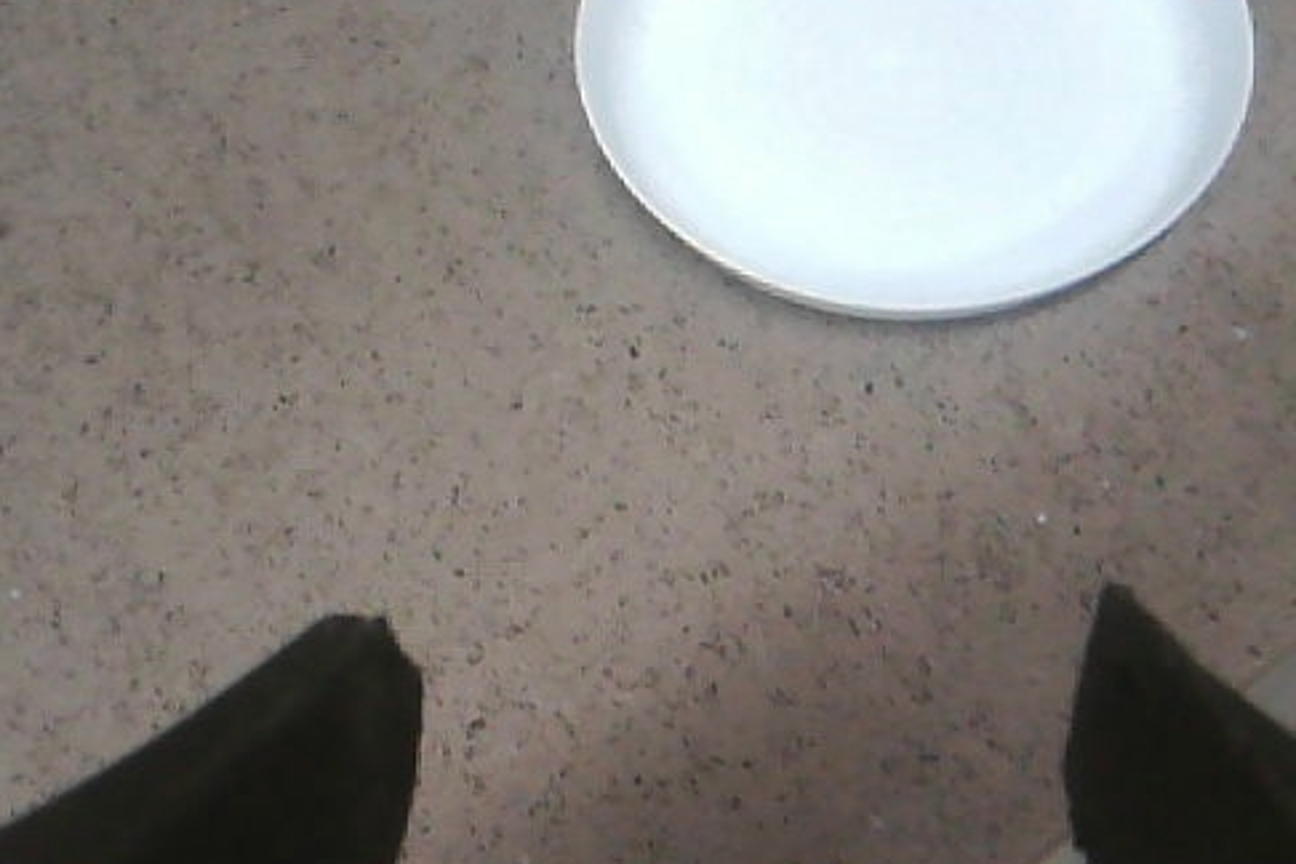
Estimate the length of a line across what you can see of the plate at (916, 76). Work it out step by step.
Physical size ≈ 18.0 cm
Edge pixels: (577, 76), (1252, 76)
Apparent size = 1252 - 577 = 675 px
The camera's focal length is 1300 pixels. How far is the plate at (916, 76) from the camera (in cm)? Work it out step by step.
Depth = focal length * physical size / apparent size = 1300 * 18.0 / 675 = 34.7 cm
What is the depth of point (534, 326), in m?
0.34
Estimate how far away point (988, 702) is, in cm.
29.6
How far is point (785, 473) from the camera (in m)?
0.32
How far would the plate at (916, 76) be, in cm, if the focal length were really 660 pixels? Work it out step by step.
Depth = focal length * physical size / apparent size = 660 * 18.0 / 675 = 17.6 cm
